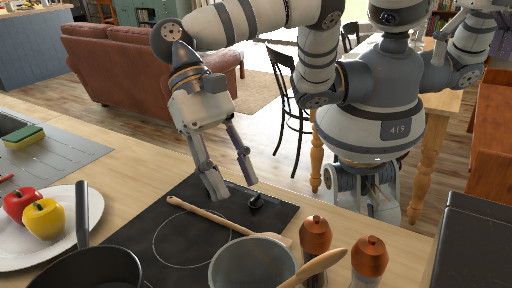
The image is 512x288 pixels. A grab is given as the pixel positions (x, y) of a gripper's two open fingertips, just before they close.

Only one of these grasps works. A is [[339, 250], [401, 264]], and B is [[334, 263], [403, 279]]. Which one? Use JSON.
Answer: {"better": "A", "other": "slips"}

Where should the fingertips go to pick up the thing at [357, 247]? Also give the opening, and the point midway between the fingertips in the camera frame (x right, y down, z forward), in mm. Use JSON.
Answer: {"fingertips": [[342, 263], [398, 252]], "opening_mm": 83, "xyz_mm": [156, 155, 449]}

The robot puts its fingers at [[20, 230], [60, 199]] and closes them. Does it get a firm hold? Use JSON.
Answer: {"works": true}

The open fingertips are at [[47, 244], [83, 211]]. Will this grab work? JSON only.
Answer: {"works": false, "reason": "misses"}

